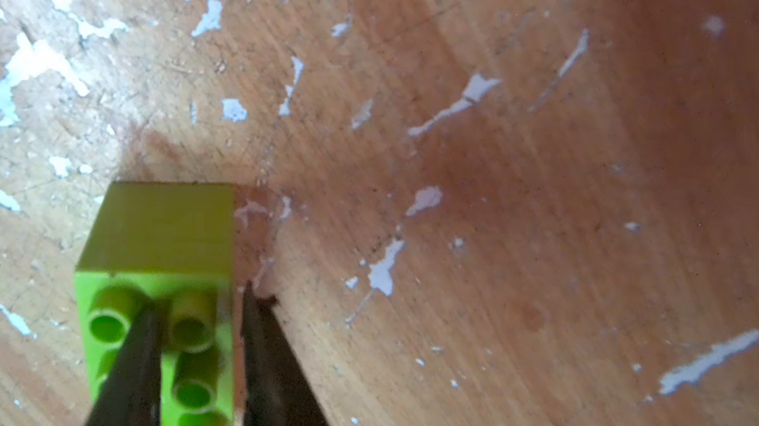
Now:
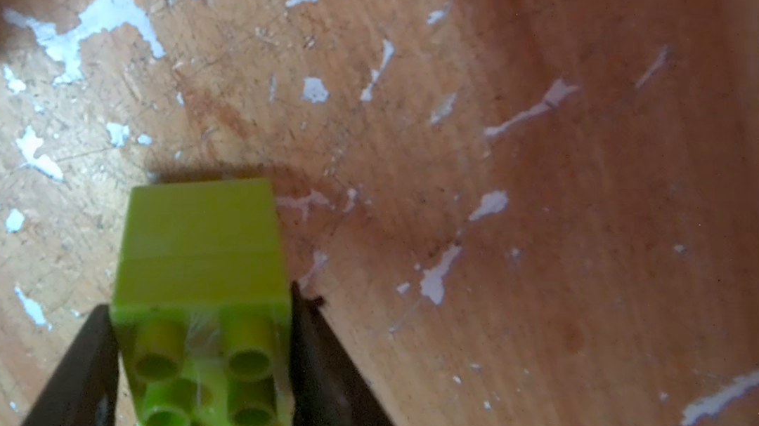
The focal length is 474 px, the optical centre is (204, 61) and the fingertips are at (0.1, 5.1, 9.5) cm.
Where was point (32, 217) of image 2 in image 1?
[1, 244]
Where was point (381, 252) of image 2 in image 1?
[325, 251]
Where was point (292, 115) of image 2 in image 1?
[217, 134]
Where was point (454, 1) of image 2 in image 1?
[355, 12]
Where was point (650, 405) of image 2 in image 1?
[623, 376]
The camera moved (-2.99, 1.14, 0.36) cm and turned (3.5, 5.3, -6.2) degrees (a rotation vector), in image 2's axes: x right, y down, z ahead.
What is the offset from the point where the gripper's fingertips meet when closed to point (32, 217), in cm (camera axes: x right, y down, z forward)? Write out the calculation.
Match in image 1: (1, 244)
Lens distortion: small
Corrected for the turn = (1, 244) rotated by (-3.5, -5.3, 6.2) degrees = (-81, 260)
Disparity in x = -81 - 32 = -113 px
Pixels from centre = -81 - 204 = -285 px
Depth = (focal length * move right - pixels from centre * move ahead) / disparity = (474 * (-2.99) - (-285) * 0.36) / (-113) = (-1417.26 - (-102.6)) / (-113) = -1314.66 / (-113) = 11.6 cm
Right of the camera: about -4.2 cm
Down from the camera: about 3.6 cm
From the fingertips = (right, down, depth) - fingertips = (-4.2, 3.6, 11.6) - (0.1, 5.1, 9.5) = (-4.3, -1.5, 2.1) cm
Is that point where the fingertips would close? no
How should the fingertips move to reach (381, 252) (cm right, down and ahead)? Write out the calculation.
Match in image 1: (325, 251)
Lens distortion: small
Corrected for the turn = (325, 251) rotated by (-3.5, -5.3, 6.2) degrees = (259, 292)
Disparity in x = 259 - 381 = -122 px
Pixels from centre = 259 - 204 = 55 px
Depth = (focal length * move right - pixels from centre * move ahead) / disparity = (474 * (-2.99) - 55 * 0.36) / (-122) = (-1417.26 - 19.8) / (-122) = -1437.06 / (-122) = 11.8 cm
Right of the camera: about 4.4 cm
Down from the camera: about 4.5 cm
From the fingertips = (right, down, depth) - fingertips = (4.4, 4.5, 11.8) - (0.1, 5.1, 9.5) = (4.3, -0.6, 2.3) cm
Is that point where the fingertips would close? no
